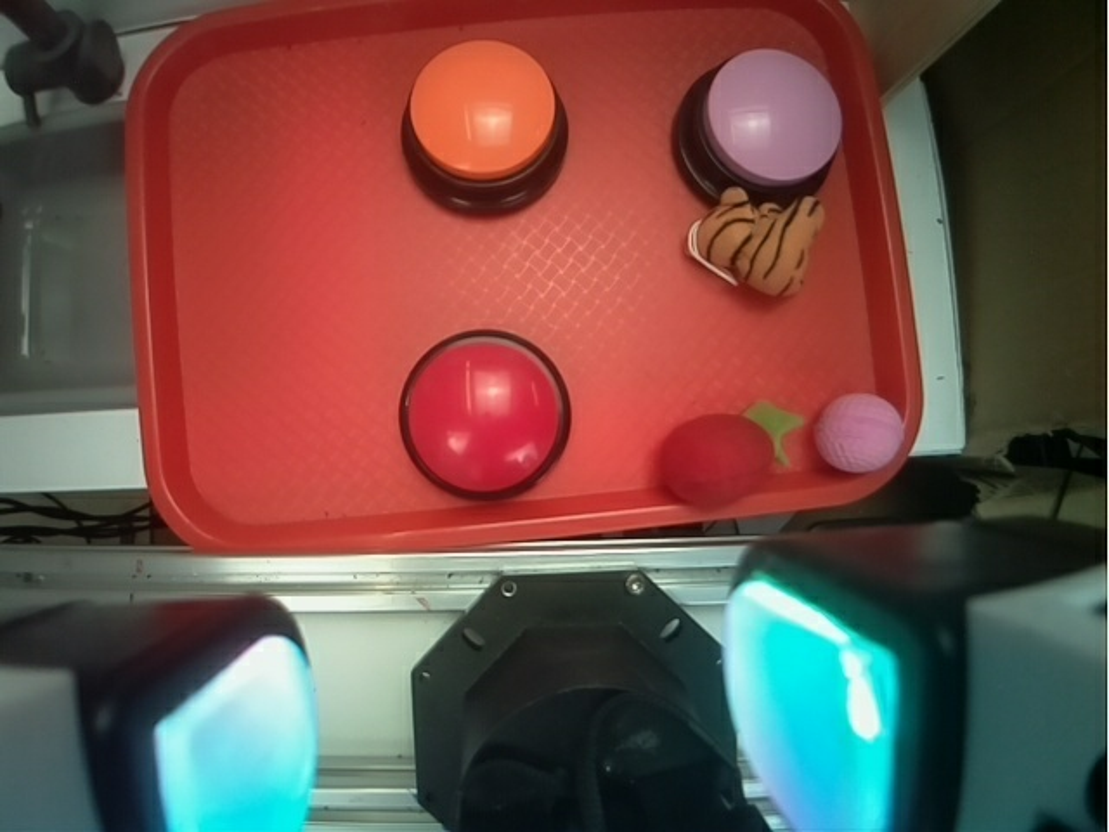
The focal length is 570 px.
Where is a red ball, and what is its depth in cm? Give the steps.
Location: (714, 460)
Opposite edges: (657, 461), (773, 461)
Size in pixels = 773 - 657 = 116 px
Physical size ≈ 5.6 cm
Depth = focal length * physical size / size in pixels = 570 * 5.6 / 116 = 27.5 cm
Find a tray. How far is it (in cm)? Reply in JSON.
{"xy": [278, 262], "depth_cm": 31.0}
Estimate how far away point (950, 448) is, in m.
0.315
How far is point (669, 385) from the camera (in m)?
0.311
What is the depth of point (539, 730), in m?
0.200
